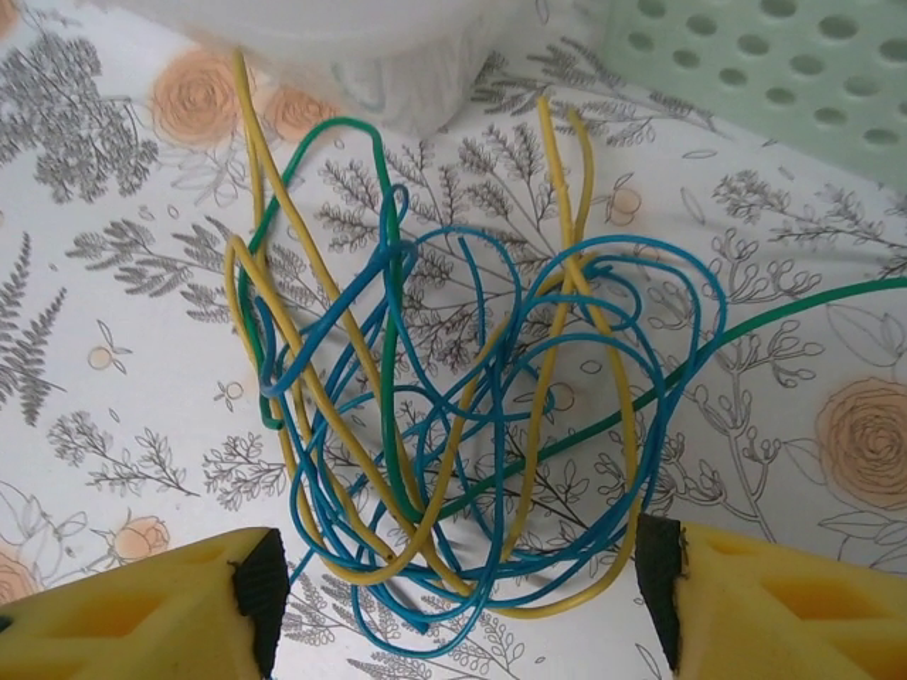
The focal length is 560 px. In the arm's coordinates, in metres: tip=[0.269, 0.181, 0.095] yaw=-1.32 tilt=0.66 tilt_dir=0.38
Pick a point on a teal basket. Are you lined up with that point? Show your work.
Teal basket: pixel (808, 74)
Spot straight below the gripper: (483, 517)
Offset right in the image ≈ 0.093 m
Offset up in the image ≈ 0.116 m
Image right, in the arm's axes = (cos(yaw), sin(yaw)) = (cos(-1.32), sin(-1.32)) = (0.248, -0.969)
Image up, in the arm's axes = (-sin(yaw), cos(yaw)) = (0.969, 0.248)
Move = offset right × image right + offset up × image up = 0.093 × (0.248, -0.969) + 0.116 × (0.969, 0.248) = (0.135, -0.061) m
Goal = tip + move = (0.269, 0.181) + (0.135, -0.061) = (0.404, 0.120) m
Distance to move = √(0.135² + (-0.061)²) = 0.148 m
Lined up (within 0.02 m)? 0.148 ≥ 0.02, so no
